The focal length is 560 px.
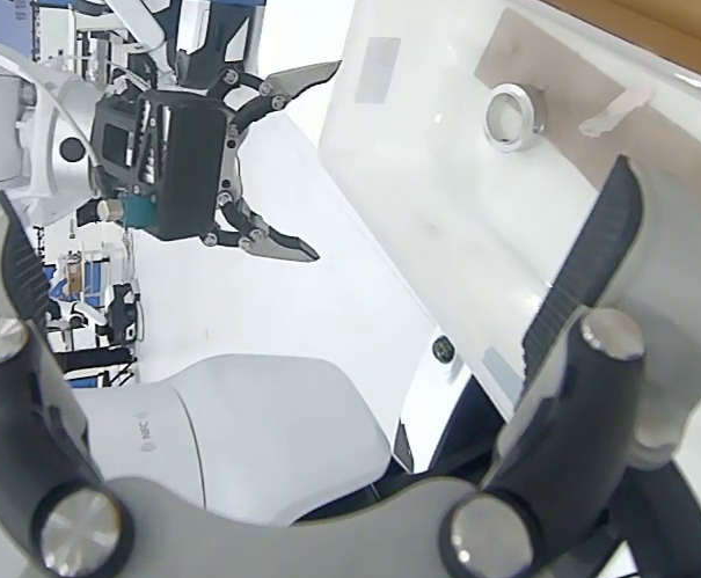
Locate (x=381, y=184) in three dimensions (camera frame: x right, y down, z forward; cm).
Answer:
(3.4, -9.1, 48.5)

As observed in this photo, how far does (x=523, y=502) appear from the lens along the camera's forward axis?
7.0 centimetres

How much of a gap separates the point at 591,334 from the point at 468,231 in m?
0.394

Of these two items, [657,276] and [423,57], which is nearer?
[657,276]

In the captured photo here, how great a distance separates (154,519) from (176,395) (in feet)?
1.619

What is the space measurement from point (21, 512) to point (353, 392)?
1.861 feet

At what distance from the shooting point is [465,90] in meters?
0.447

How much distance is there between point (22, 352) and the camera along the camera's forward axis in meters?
0.084

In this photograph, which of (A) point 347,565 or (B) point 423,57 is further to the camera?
(B) point 423,57

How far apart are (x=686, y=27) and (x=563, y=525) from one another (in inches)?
12.67

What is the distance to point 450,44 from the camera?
449 mm

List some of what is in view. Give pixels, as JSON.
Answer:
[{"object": "ring", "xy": [521, 115]}]

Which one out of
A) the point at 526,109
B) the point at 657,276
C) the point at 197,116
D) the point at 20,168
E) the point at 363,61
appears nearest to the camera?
the point at 657,276

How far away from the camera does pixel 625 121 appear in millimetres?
344

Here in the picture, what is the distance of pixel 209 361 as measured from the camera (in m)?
0.581

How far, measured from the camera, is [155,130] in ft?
0.756

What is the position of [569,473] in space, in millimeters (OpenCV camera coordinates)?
(25, 20, 72)

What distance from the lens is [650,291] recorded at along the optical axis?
0.279 ft
